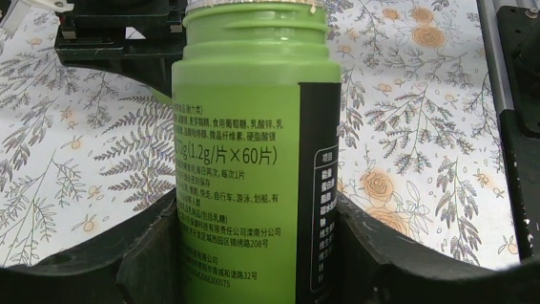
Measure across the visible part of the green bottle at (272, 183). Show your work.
True size ~ 4.4 cm
Edges: (176, 183), (336, 183)
Apparent size = 336 - 176 = 160 px
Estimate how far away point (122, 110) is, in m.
0.378
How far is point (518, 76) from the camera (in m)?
0.390
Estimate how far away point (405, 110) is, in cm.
37.9
